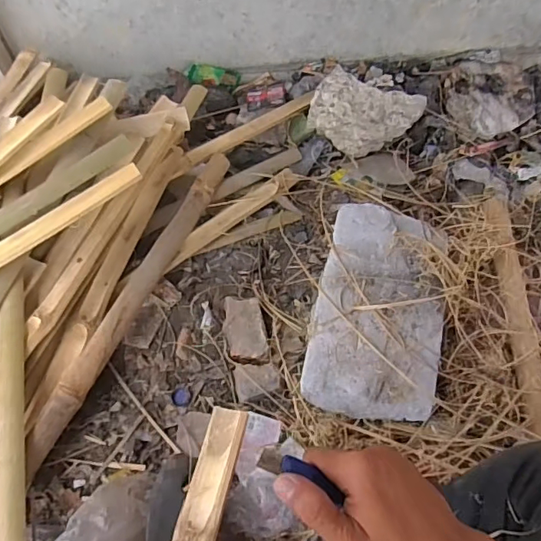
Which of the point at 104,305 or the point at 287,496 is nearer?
the point at 287,496

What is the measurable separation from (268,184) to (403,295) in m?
0.362

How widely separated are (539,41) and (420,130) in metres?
0.382

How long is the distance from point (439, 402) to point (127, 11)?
934 mm

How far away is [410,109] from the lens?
100.3cm

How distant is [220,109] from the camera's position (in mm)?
1099

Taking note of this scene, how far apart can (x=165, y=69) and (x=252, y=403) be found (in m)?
0.759

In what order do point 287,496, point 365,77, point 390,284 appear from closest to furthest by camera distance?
point 287,496 < point 390,284 < point 365,77

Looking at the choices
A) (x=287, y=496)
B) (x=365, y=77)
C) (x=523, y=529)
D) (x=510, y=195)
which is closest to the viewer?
(x=287, y=496)

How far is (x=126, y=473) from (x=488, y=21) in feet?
3.743

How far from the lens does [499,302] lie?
76.7cm

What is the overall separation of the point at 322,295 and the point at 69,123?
0.483 metres

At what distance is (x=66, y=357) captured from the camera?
0.765 metres

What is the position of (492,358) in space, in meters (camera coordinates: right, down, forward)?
(0.341, 0.136, 0.740)

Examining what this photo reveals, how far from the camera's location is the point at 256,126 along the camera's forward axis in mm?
1020

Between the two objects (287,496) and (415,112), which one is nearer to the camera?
(287,496)

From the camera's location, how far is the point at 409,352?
2.369ft

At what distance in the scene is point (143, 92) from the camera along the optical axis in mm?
1126

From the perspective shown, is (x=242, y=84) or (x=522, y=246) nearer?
(x=522, y=246)

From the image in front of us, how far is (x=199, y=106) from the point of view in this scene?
1.076 m

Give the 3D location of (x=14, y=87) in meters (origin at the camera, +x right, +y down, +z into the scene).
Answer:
(-0.482, -0.346, 0.949)

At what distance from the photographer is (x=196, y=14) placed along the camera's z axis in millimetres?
1012

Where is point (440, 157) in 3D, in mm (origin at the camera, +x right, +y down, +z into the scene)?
(364, -242, 1035)
